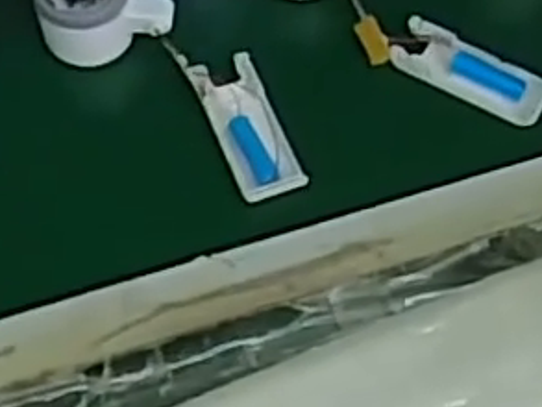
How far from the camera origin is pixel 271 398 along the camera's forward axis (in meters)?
0.601

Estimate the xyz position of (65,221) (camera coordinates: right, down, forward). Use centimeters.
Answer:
(-12.9, 1.1, 70.4)

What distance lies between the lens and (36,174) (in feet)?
2.362

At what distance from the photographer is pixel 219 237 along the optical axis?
0.699 metres

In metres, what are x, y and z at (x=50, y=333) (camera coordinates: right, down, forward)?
(-0.122, 0.072, 0.625)

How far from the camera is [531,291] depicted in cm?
63.6

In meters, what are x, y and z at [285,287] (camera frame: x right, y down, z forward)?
(0.009, 0.048, 0.639)

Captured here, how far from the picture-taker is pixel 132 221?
27.81 inches

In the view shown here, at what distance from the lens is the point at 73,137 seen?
2.414 feet

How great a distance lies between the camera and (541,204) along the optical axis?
67.1 cm

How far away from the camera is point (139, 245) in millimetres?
698

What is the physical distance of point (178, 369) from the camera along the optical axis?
615 mm
